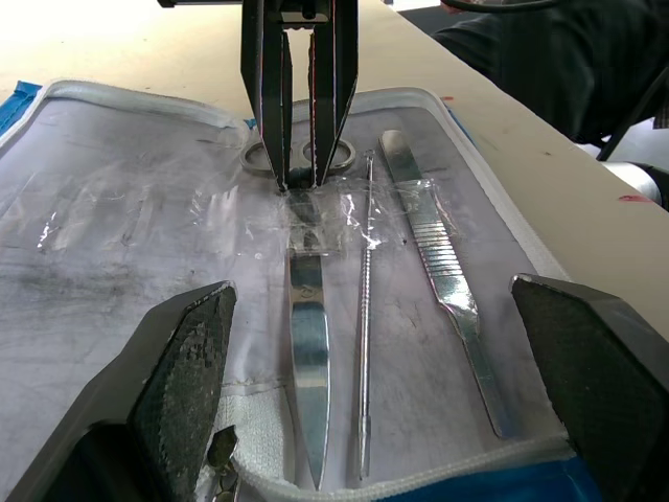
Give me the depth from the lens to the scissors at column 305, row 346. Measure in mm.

95

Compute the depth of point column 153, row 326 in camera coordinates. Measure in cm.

7.0

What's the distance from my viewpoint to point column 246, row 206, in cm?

13.2

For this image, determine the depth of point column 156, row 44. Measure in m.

0.295

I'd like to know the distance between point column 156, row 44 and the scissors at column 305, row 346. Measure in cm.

28.9

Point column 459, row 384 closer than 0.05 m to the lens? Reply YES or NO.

NO

